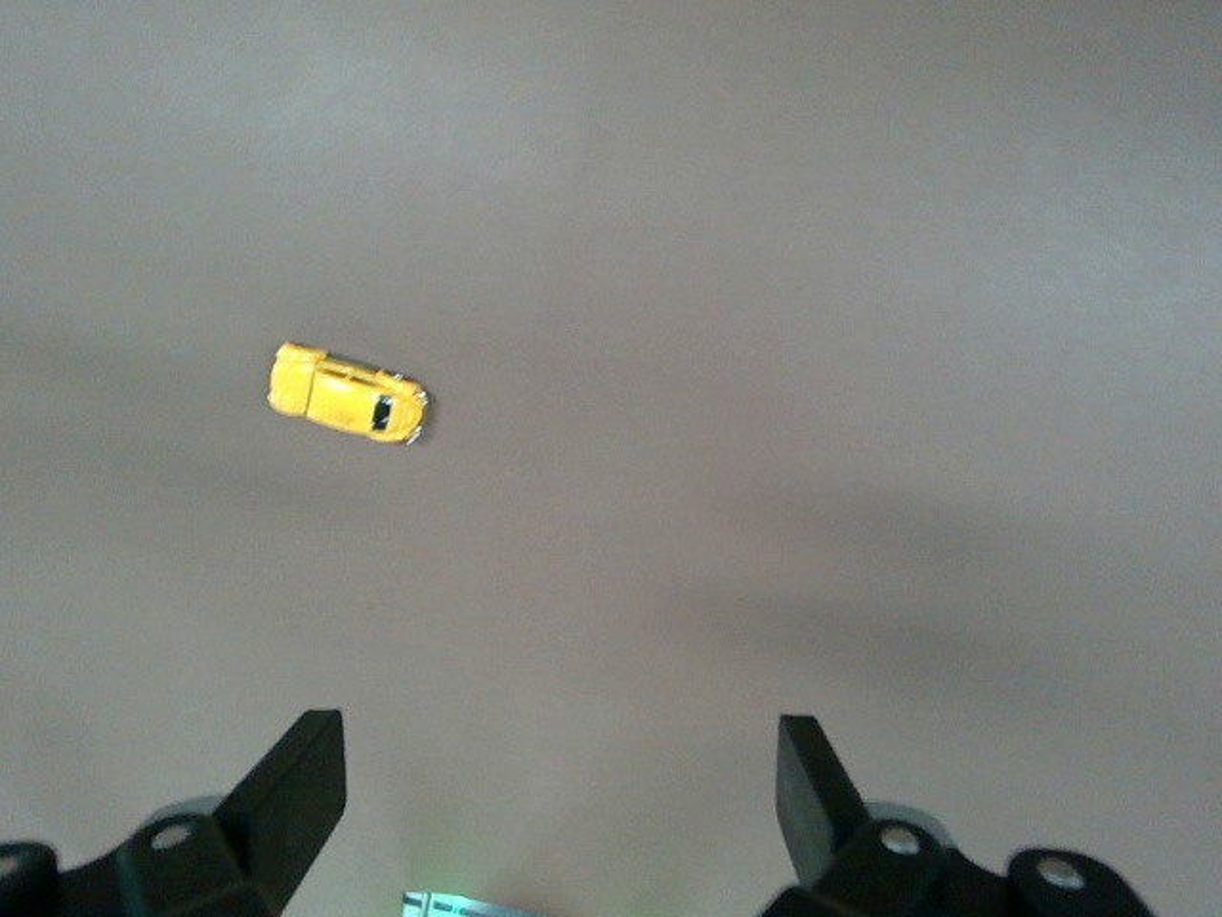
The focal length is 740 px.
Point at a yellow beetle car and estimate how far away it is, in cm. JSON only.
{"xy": [340, 392], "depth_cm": 48.7}
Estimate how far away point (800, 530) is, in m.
0.53
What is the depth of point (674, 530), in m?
0.53
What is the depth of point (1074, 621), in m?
0.53
